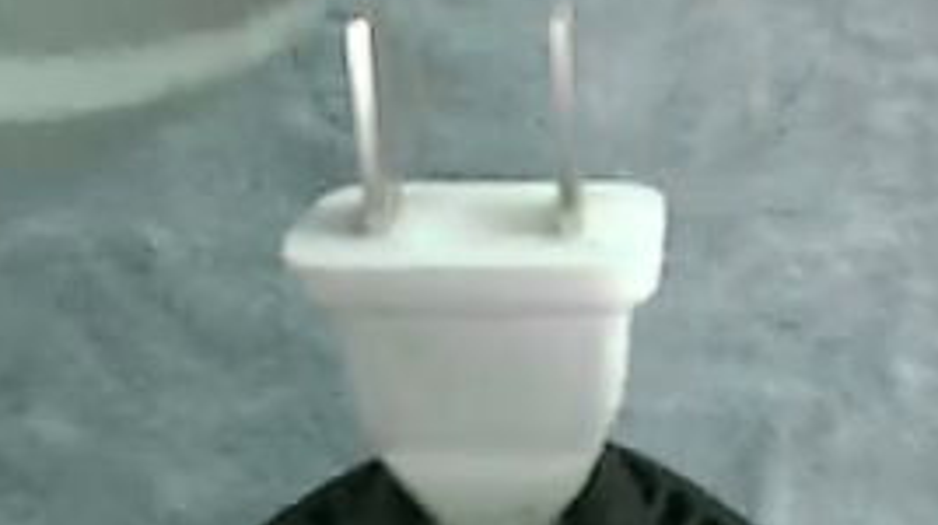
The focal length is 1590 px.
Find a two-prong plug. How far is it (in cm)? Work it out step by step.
Pixel: (470, 288)
Opposite edges: (323, 310), (625, 386)
Size in the image = √((625 − 323)² + (386 − 310)²) = 311 px
True size ≈ 2.3 cm
Distance from the camera = focal length × true size / size in the image = 1590 × 2.3 / 311 = 11.8 cm
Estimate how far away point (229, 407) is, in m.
0.203
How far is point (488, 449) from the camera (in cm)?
12.2
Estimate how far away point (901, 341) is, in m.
0.228
